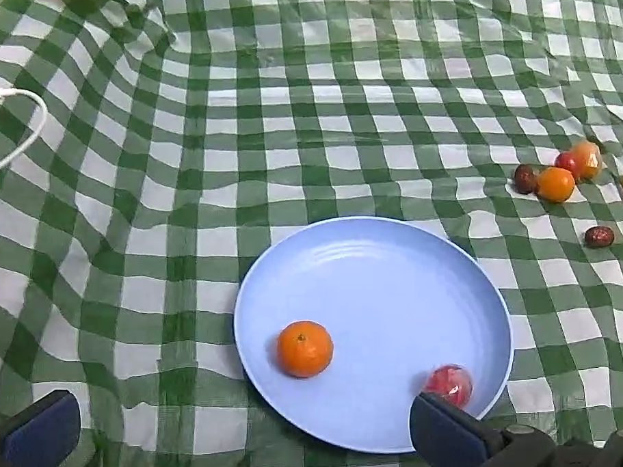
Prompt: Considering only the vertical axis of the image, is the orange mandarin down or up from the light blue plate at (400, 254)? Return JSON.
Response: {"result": "down"}

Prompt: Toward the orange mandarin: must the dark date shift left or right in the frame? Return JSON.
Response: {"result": "left"}

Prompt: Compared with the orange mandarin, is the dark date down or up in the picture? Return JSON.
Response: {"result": "up"}

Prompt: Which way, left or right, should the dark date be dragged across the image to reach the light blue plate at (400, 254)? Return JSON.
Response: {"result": "left"}

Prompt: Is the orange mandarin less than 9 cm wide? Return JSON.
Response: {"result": true}

